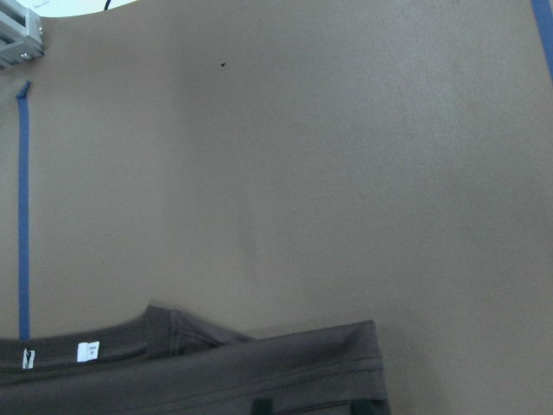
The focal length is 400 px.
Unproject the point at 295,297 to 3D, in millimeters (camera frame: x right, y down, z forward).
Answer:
(12, 61, 264)

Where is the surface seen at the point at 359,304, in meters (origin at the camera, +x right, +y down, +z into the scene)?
(0.052, 0.063, 0.254)

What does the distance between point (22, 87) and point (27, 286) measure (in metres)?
0.17

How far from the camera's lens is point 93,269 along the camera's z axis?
1.003 ft

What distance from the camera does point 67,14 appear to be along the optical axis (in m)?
0.35

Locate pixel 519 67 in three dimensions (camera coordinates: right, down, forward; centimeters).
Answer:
(15.3, -8.8, 25.2)

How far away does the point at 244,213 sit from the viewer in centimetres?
28.2

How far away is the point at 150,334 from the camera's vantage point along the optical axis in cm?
28.4

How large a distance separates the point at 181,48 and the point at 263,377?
0.823 feet

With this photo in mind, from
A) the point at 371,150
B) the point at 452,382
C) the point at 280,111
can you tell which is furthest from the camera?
the point at 280,111

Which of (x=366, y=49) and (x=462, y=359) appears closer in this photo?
(x=462, y=359)

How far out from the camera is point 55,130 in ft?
1.10

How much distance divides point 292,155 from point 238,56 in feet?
0.30

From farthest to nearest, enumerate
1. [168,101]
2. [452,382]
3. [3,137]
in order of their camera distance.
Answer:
[3,137], [168,101], [452,382]

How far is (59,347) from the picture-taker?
0.30m

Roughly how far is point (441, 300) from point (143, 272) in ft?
0.67

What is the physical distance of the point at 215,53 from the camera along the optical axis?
0.31 metres

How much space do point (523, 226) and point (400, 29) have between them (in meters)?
0.15

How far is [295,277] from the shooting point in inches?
10.49

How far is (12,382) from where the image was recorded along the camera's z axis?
306 millimetres

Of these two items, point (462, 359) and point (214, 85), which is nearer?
point (462, 359)

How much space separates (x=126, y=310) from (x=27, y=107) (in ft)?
0.66

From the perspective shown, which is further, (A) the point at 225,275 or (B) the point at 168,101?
(B) the point at 168,101
